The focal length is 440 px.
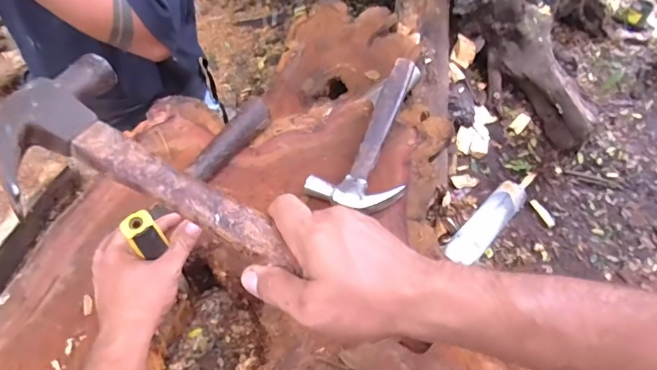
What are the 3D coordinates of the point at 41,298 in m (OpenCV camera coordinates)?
(-0.362, 0.143, 0.554)

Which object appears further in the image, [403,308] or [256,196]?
[256,196]

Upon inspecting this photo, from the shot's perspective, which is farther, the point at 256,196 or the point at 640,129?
the point at 640,129

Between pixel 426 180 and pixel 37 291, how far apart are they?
535mm

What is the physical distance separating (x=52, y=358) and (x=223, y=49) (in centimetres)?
169.7

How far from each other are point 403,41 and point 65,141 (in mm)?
1405

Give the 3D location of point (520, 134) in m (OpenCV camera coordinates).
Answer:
(0.771, -0.205, 1.766)

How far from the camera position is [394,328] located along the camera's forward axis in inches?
10.81

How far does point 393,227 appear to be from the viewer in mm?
594

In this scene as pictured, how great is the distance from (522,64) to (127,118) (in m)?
1.489

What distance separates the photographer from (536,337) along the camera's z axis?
26.3 cm

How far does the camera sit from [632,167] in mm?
1726

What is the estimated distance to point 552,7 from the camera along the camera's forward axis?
1.692m

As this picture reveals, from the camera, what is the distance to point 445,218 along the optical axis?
1.628 meters

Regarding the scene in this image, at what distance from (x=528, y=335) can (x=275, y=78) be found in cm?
164.7

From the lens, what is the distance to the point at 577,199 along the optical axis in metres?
1.652

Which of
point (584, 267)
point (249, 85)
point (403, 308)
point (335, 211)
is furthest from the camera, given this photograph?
point (249, 85)

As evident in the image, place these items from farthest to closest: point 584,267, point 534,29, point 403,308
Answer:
1. point 534,29
2. point 584,267
3. point 403,308

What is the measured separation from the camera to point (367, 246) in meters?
0.297

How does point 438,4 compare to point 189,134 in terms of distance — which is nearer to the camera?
point 189,134

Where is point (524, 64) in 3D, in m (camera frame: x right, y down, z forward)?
(0.764, -0.471, 1.709)

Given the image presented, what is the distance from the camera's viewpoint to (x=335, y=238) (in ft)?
0.939

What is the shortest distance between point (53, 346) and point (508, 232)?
1.428 meters
